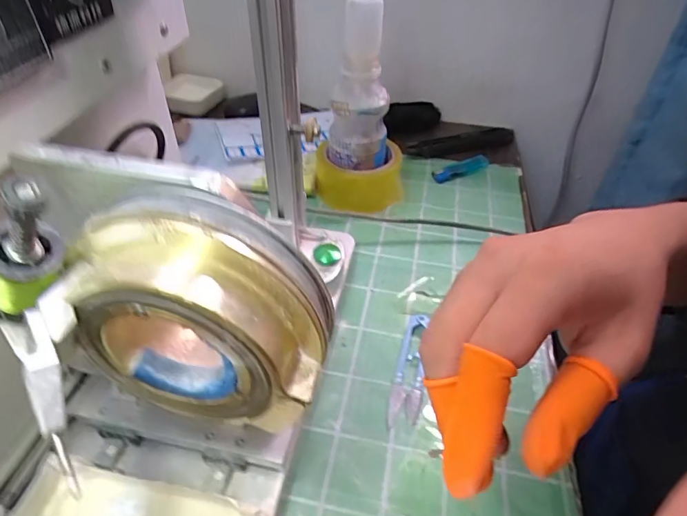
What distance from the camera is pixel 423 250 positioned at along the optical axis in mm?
468

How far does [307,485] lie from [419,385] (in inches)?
4.34

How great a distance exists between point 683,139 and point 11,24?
62.7 cm

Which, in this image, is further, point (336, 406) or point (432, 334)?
point (336, 406)

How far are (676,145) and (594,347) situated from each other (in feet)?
1.542

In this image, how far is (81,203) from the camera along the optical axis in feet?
0.649

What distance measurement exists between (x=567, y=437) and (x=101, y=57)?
30.4 cm

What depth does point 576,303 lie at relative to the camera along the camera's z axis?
177 mm

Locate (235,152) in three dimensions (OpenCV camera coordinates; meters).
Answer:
(-0.129, -0.127, 0.538)

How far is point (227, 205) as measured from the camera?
0.579ft

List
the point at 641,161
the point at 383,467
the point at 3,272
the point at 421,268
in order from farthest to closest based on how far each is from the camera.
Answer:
the point at 641,161 > the point at 421,268 > the point at 383,467 > the point at 3,272

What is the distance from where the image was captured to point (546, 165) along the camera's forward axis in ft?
2.205

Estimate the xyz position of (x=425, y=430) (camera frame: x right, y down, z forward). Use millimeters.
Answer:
(59, 125, 324)

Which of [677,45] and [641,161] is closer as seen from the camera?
[677,45]

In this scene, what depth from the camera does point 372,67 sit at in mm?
431

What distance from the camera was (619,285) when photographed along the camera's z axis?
0.187 meters

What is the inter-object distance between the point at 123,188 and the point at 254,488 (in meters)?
0.193

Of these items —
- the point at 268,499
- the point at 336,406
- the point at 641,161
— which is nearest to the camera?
the point at 268,499

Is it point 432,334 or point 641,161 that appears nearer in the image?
point 432,334

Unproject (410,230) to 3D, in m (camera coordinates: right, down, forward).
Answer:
(0.072, -0.029, 0.486)

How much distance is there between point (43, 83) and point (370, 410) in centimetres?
28.6

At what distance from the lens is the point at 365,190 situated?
506 mm

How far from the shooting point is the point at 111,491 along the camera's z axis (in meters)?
0.263
